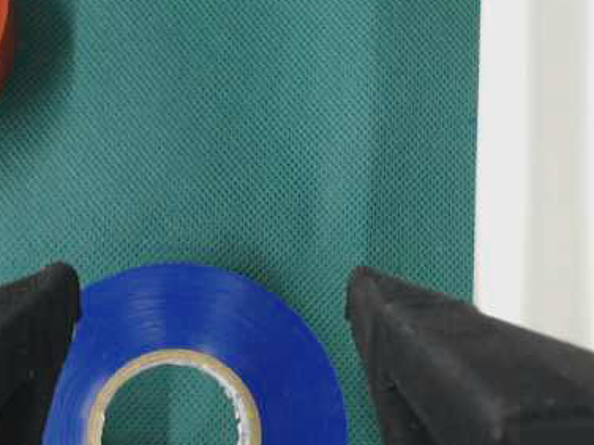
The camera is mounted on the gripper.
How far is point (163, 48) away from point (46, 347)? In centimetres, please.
13 centimetres

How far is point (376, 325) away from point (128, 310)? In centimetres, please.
9 centimetres

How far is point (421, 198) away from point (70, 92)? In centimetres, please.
9 centimetres

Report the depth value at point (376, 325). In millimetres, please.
143 millimetres

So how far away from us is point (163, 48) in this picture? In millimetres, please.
249 millimetres

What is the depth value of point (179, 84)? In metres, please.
0.25 metres

